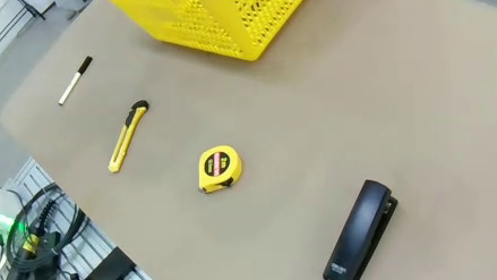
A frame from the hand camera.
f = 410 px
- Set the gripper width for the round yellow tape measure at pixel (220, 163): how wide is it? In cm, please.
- 5.9 cm
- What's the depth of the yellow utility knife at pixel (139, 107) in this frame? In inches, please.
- 28.0 in
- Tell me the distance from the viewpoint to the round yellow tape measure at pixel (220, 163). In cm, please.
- 54.9 cm
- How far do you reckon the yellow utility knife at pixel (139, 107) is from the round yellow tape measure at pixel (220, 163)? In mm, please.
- 238 mm
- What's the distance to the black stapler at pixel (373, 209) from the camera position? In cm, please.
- 39.0 cm
